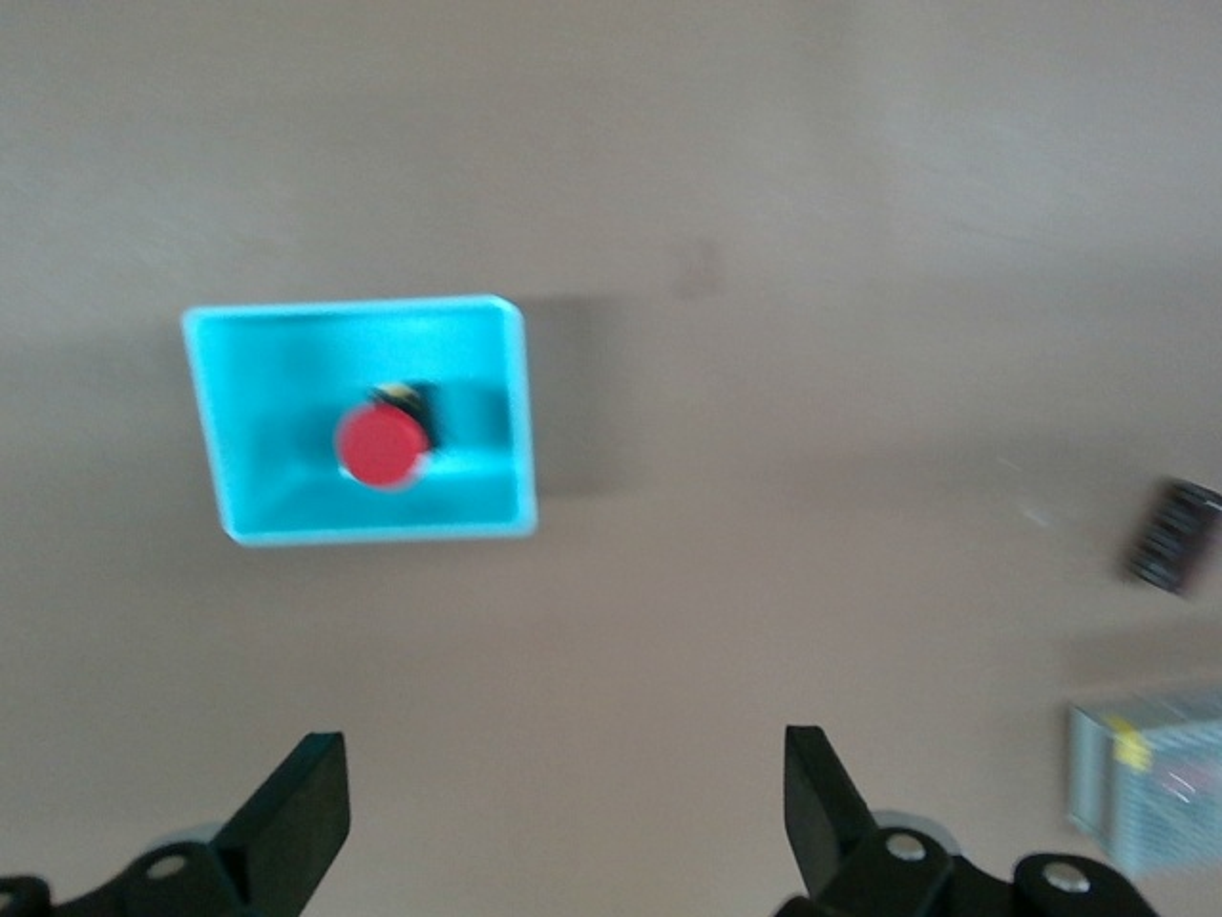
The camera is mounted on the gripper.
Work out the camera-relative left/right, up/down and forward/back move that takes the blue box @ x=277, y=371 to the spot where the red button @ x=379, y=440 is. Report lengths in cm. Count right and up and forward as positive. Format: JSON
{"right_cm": 7.2, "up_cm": -3.8, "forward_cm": -5.6}
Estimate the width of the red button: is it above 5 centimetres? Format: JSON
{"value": false}
